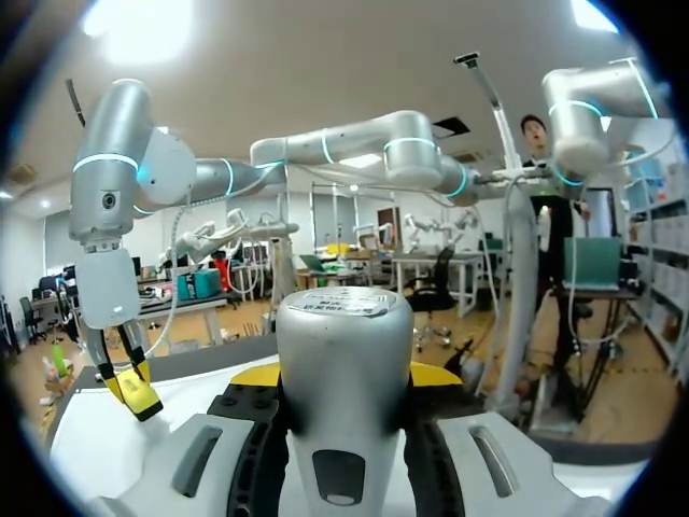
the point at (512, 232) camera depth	68 centimetres
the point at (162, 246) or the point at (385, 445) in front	the point at (385, 445)
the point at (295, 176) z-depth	450 centimetres
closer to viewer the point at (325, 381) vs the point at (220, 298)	the point at (325, 381)
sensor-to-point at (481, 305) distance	300 centimetres
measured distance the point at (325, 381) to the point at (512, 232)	88 centimetres
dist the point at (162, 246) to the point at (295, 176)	324 centimetres
